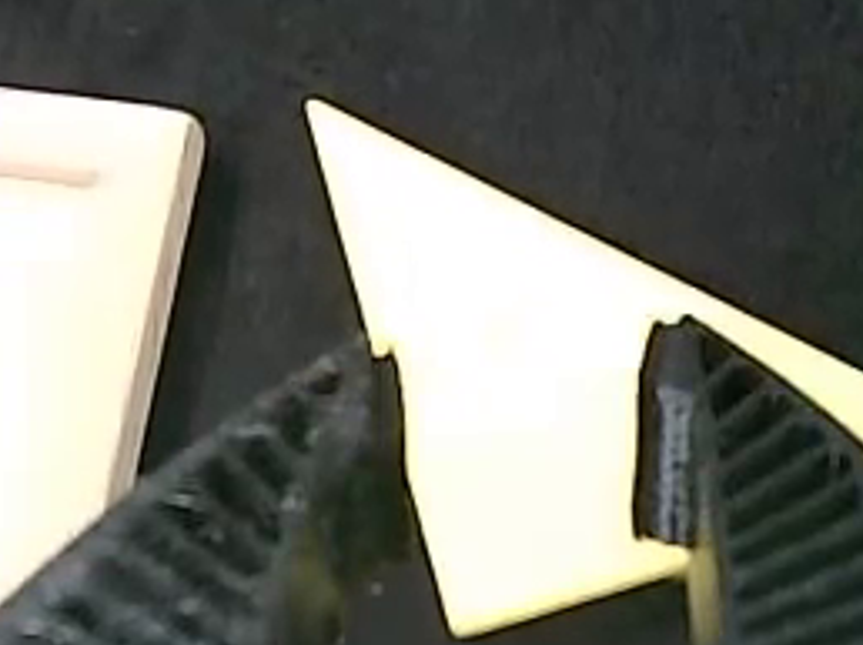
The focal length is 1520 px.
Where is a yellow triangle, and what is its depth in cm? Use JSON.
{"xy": [533, 359], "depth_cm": 17.9}
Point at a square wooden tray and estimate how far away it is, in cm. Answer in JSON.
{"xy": [148, 275], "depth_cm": 18.8}
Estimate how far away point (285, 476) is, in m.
0.116
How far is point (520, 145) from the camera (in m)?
0.200
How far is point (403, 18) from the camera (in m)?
0.207
